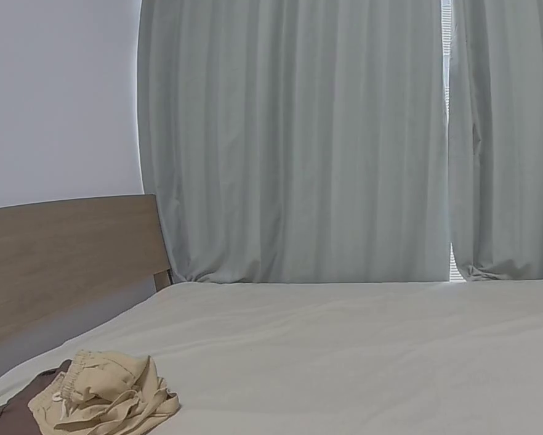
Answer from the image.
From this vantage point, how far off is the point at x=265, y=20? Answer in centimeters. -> ~147.2 centimeters
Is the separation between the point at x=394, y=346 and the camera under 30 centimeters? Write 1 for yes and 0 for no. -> 0
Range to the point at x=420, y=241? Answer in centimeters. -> ~130.2 centimeters
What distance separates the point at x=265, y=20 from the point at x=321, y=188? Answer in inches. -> ~33.1 inches
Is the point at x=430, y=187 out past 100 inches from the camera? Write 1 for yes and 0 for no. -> 0
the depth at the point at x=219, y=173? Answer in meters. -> ~1.614 meters
